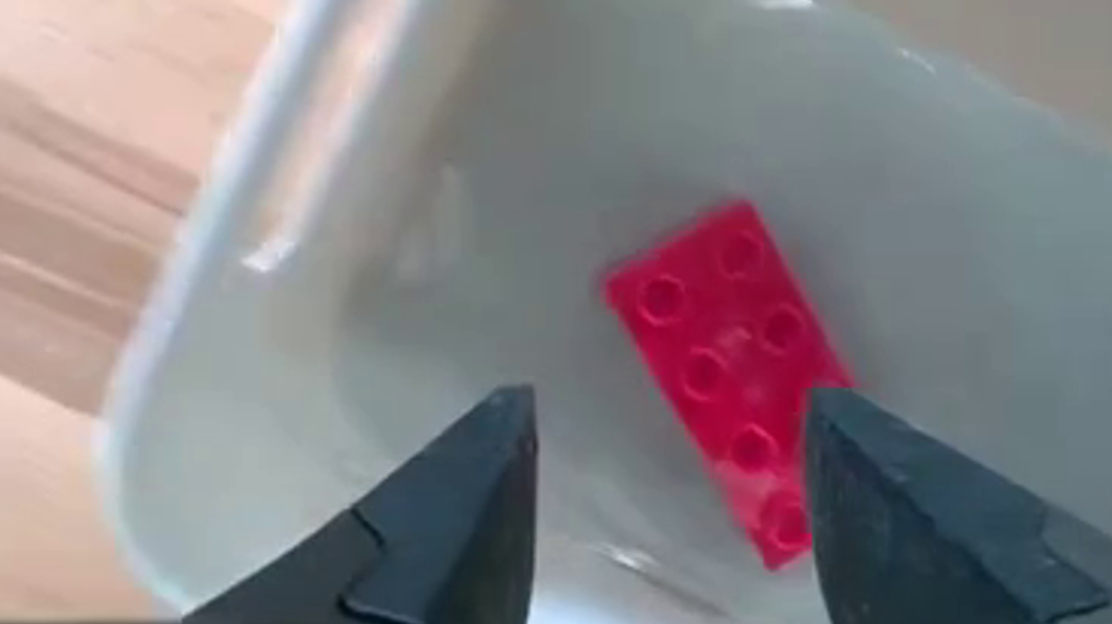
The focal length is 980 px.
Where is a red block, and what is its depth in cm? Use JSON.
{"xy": [707, 301], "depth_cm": 19.0}
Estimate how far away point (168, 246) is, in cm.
20.1
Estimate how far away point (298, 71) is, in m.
0.120
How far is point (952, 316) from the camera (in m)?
0.204
